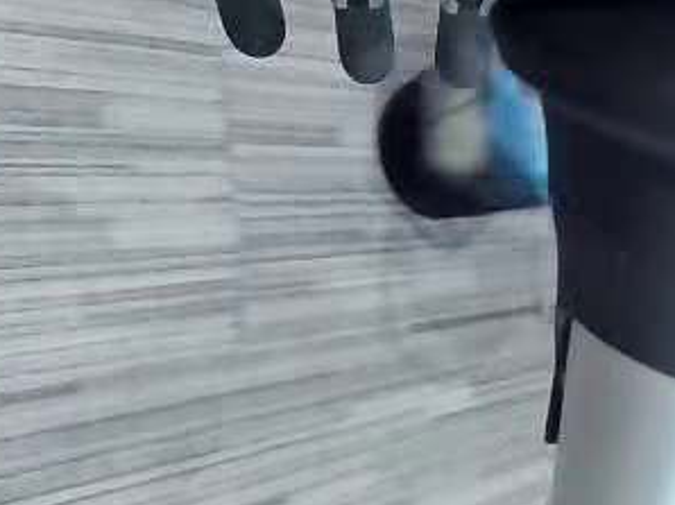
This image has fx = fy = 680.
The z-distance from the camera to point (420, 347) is 770 mm.
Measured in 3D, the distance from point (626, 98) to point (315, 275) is 662 mm.
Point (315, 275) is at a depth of 714 mm.
